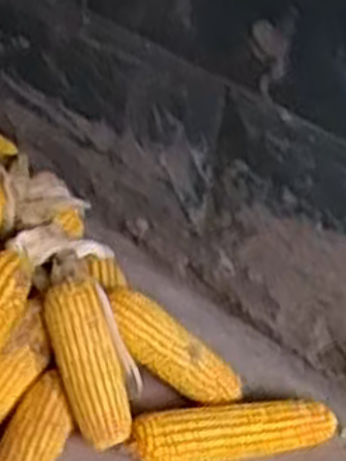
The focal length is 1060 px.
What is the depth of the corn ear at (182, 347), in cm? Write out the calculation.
Opposite edges: (107, 292), (236, 400)
Actual size: about 17.4 cm
Size in pixels = sqrt((236 - 107)^2 + (400 - 292)^2) = 168 px
Distance = focal length * actual size / size in pixels = 1060 * 17.4 / 168 = 109.8 cm
